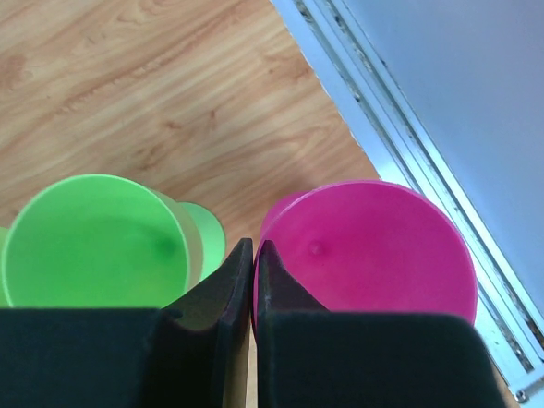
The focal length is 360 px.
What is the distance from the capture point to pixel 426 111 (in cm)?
34.5

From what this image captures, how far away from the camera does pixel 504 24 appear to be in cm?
21.7

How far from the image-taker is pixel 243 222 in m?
0.325

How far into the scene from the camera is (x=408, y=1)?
0.281 metres

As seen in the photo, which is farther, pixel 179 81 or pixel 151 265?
pixel 179 81

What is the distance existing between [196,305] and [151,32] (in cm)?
32.5

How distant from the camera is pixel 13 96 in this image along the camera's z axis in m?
0.328

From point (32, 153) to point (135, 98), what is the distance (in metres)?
0.106

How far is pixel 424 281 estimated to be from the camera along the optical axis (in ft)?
0.485

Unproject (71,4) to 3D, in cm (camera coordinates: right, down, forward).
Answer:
(-18.8, -18.8, 33.3)

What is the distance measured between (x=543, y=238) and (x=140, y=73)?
379 mm

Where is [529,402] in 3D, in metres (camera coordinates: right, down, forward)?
(0.242, 0.187, 0.335)

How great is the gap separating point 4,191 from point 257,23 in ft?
0.914

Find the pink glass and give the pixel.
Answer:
[377, 251]

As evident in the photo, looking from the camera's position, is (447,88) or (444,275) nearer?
(444,275)

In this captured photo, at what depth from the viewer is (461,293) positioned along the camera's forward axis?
13.3 cm

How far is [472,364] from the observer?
0.031 m

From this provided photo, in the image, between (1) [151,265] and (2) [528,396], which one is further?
(2) [528,396]
